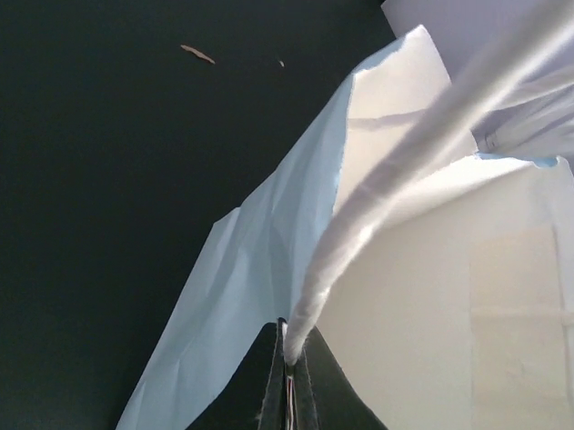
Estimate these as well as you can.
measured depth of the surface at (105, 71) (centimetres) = 34.5
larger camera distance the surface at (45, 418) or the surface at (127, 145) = surface at (127, 145)
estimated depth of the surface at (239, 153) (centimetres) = 39.8
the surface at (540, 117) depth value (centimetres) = 45.0
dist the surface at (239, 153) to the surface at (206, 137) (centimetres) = 4.0
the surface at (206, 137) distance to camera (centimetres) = 38.1
